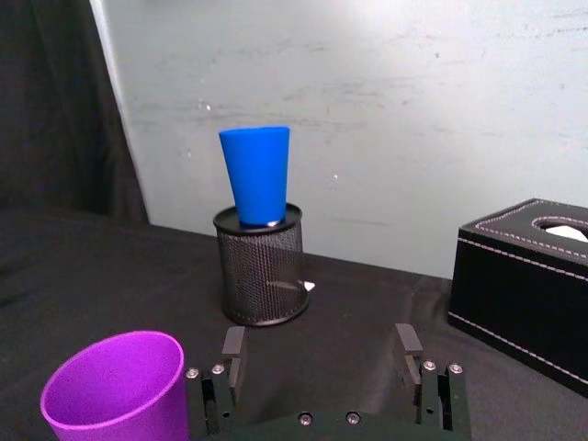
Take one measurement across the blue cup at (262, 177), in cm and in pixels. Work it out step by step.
Actual span ≈ 5.1 cm
Edges: (229, 177), (287, 177)
Span in the image = 287 - 229 = 58 px
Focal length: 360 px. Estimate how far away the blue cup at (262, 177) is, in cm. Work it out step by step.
Distance = focal length · actual span / span in the image = 360 · 5.1 / 58 = 31.7 cm
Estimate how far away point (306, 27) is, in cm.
66.3
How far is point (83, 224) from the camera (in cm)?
65.9
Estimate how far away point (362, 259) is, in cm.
76.7
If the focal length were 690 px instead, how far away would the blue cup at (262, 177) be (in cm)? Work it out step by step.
Distance = focal length · actual span / span in the image = 690 · 5.1 / 58 = 60.7 cm
